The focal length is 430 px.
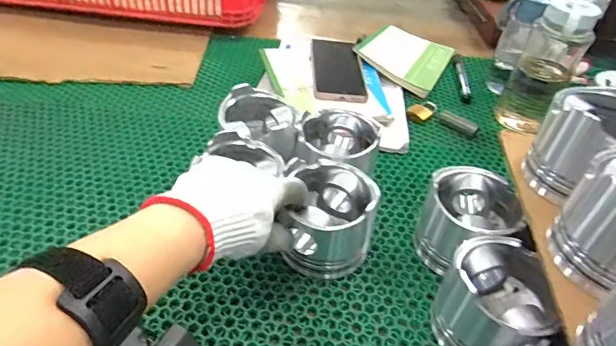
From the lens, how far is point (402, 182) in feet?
1.748

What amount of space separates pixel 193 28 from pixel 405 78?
39.7cm

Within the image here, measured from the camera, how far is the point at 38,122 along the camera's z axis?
1.888 ft

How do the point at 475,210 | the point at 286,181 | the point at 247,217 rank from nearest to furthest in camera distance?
1. the point at 247,217
2. the point at 286,181
3. the point at 475,210

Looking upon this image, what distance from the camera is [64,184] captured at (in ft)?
1.633

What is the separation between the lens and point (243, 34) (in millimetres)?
812

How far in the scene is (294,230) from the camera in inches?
15.85

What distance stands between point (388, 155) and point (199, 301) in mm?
304

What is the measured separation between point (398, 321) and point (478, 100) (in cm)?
42.0

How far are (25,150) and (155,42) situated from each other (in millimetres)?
290

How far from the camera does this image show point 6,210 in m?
0.466

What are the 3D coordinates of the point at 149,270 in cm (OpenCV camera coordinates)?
(-8.8, 5.4, 24.0)

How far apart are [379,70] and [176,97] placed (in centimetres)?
31.5

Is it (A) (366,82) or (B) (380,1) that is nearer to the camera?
(A) (366,82)

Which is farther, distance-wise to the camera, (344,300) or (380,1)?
(380,1)

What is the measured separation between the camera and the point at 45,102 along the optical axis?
60.2cm

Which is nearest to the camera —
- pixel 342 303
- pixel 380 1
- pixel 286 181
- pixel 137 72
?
pixel 286 181

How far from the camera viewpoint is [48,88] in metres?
0.631

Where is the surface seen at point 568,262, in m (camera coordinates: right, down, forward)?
(0.208, 0.071, 0.344)

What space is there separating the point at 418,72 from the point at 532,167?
33.8 centimetres

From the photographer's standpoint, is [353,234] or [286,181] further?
[353,234]

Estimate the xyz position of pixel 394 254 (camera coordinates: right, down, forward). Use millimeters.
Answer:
(91, 86, 451)

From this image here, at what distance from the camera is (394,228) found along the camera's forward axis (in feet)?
1.567
